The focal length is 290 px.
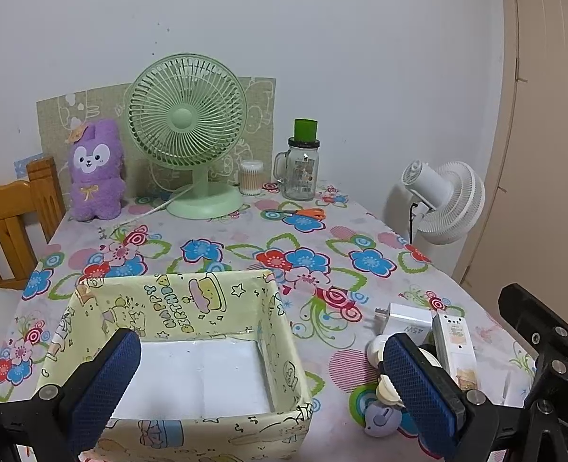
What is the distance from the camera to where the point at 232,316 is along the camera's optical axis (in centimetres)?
28.9

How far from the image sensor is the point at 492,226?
1115 millimetres

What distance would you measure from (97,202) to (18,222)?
0.915ft

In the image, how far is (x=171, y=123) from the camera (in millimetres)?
436

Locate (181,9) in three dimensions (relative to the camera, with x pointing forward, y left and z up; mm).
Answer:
(495, 218, 511)

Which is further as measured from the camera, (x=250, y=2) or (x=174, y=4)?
(x=250, y=2)

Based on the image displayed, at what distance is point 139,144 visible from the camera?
18.43 inches

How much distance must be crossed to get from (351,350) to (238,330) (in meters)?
0.134

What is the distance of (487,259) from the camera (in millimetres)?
1159

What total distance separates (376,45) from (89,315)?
0.915 meters

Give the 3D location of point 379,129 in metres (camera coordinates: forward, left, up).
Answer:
(0.848, -0.304, 0.318)

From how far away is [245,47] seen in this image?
600 millimetres

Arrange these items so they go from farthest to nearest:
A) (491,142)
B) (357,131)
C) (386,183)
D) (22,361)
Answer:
1. (491,142)
2. (386,183)
3. (357,131)
4. (22,361)

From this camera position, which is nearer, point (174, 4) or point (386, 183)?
point (174, 4)

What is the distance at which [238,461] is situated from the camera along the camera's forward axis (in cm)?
18.4

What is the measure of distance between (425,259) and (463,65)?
88.2cm

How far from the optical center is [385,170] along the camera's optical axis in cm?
93.2

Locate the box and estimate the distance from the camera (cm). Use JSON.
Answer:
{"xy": [182, 320], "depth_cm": 27.7}
